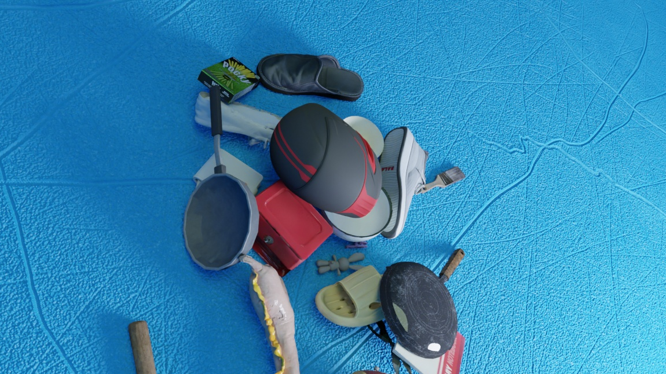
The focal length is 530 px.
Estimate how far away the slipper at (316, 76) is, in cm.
124.2
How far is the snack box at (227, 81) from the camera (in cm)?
113.5
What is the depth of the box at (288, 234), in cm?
104.6
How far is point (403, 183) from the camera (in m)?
1.169
